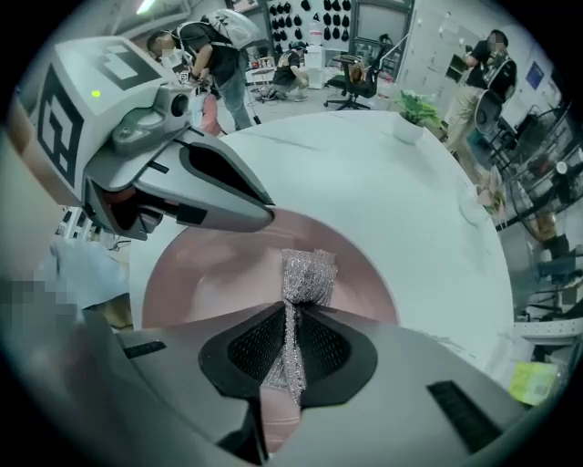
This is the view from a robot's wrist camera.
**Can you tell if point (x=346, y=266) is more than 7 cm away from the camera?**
yes

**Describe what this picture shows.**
A gripper holds a silvery, sparkly piece of material over a pink dish on a white table, with a second gripper at the left and people in a workshop-like room behind.

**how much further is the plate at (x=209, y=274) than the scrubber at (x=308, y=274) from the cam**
How much farther the plate at (x=209, y=274) is than the scrubber at (x=308, y=274) from the camera: 2.4 cm.

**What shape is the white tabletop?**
Round

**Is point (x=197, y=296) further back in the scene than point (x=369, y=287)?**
yes

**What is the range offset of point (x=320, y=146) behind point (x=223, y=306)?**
Relative to point (x=223, y=306), point (x=320, y=146) is further back by 6.7 cm.

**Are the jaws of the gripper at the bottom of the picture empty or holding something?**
Holding something

